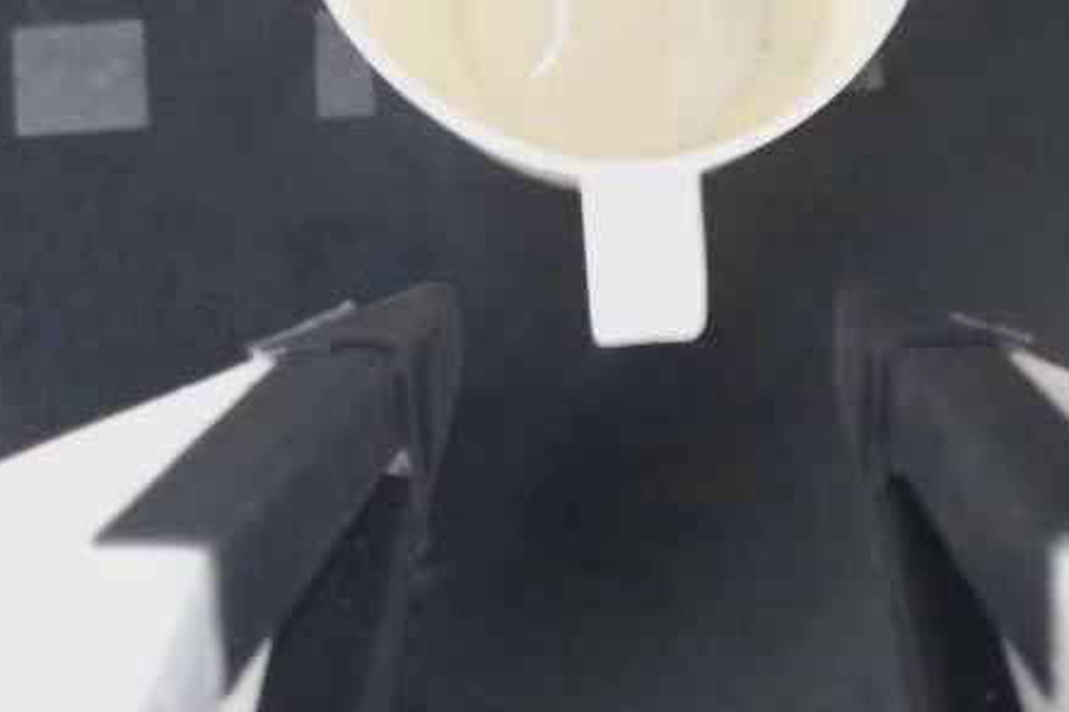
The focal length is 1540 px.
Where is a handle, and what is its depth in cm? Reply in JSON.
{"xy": [645, 247], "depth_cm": 19.8}
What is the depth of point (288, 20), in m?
0.270
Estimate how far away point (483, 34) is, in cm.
26.9
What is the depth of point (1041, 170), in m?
0.273
